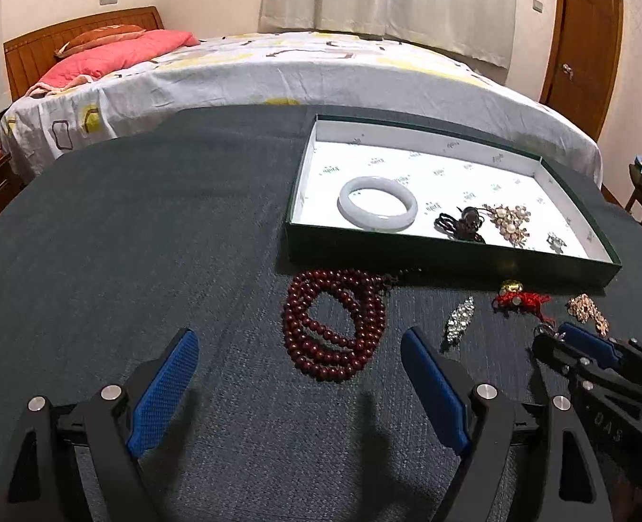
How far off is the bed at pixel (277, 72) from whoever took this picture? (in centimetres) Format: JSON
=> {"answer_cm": 50.7}
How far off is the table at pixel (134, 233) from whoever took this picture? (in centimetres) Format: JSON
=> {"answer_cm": 21.2}
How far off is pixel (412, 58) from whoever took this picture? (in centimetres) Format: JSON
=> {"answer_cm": 73.1}
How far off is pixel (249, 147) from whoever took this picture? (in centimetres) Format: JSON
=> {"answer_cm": 32.0}
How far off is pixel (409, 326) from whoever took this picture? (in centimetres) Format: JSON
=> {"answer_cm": 17.2}
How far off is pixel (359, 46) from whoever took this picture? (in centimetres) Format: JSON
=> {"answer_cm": 83.8}
